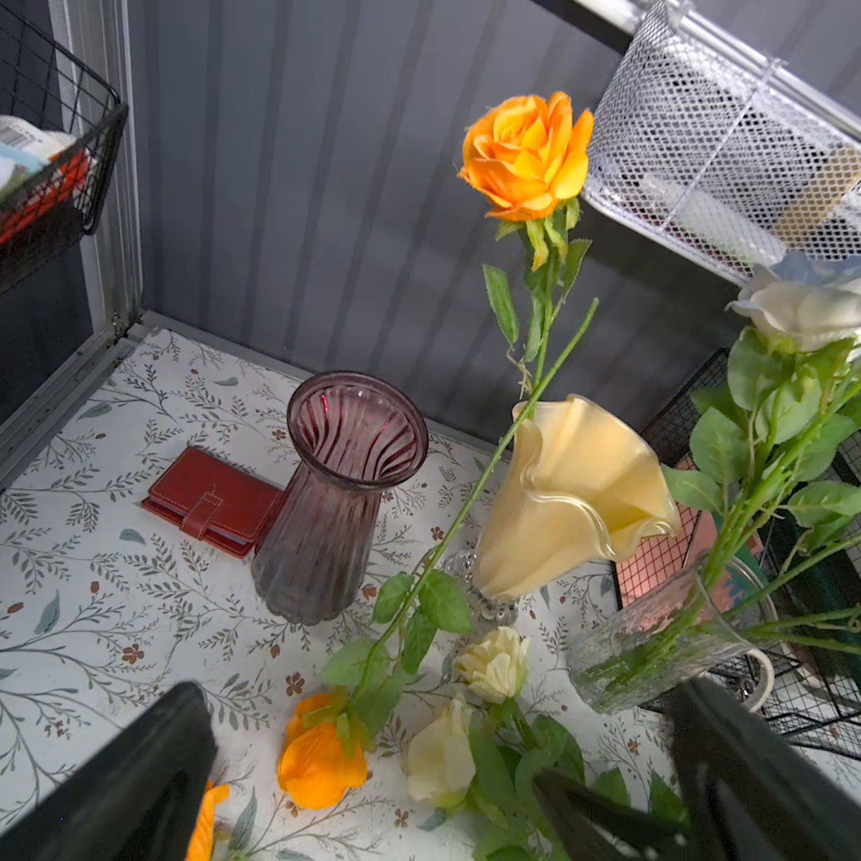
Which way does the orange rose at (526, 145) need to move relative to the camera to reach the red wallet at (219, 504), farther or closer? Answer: farther
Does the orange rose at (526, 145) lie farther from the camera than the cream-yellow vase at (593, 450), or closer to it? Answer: closer
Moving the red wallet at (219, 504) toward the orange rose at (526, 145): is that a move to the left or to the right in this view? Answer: right
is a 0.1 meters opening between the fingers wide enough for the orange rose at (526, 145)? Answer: yes
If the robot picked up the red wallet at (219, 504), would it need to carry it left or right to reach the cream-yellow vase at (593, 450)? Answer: right
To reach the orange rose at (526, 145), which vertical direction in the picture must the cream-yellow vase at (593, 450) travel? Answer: up
